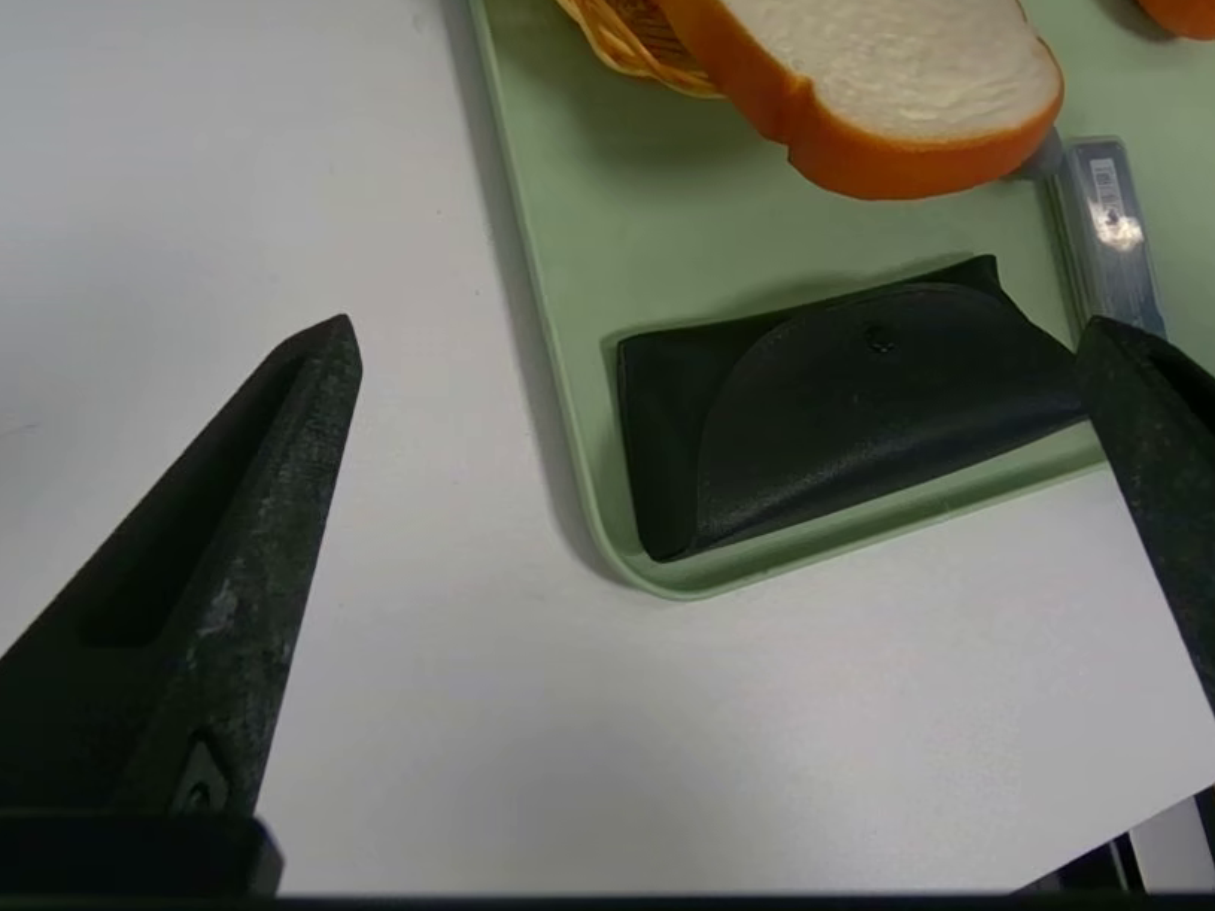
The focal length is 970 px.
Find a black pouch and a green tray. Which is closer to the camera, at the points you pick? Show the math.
Black pouch: at (801, 409), depth ≈ 30.0 cm
Green tray: at (682, 233), depth ≈ 33.3 cm
Compare the depths: 30.0 < 33.3
Answer: black pouch
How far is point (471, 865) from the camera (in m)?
0.285
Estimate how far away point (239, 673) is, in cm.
8.3
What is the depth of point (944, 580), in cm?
35.6
